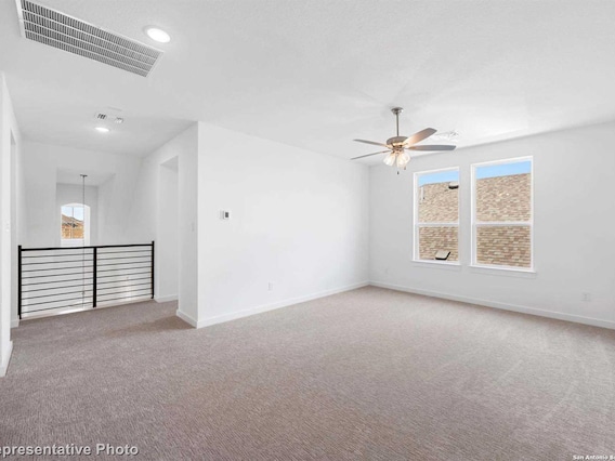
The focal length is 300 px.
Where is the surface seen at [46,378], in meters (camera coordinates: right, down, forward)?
(-2.23, 1.26, 2.70)

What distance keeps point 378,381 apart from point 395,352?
67cm

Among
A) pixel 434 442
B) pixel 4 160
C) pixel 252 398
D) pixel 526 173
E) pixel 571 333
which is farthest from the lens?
pixel 526 173

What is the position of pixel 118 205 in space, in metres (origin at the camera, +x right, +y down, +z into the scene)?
(-3.93, -0.53, 6.52)

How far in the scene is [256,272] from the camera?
466cm

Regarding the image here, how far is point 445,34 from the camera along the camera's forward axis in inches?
83.0

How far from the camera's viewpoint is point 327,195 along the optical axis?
5825 millimetres

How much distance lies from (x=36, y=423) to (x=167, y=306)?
3.02m

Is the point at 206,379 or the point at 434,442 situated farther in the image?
the point at 206,379

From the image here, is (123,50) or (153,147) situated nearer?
(123,50)

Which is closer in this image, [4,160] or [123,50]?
[123,50]

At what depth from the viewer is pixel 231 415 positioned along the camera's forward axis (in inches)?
84.1

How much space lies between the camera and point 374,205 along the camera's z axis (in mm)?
6590

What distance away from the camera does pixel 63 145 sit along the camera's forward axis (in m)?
5.25

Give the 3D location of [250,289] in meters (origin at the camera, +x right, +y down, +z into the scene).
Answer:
(-0.84, 0.88, 4.58)

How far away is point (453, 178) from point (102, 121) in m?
5.48

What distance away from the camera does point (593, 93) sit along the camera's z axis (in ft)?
9.81

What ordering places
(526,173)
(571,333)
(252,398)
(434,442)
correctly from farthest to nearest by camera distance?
1. (526,173)
2. (571,333)
3. (252,398)
4. (434,442)

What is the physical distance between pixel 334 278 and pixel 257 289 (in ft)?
5.92

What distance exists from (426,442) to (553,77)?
319 centimetres

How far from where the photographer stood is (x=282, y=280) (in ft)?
16.5

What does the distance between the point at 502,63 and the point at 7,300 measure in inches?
196

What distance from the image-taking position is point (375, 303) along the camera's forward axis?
5.10 m
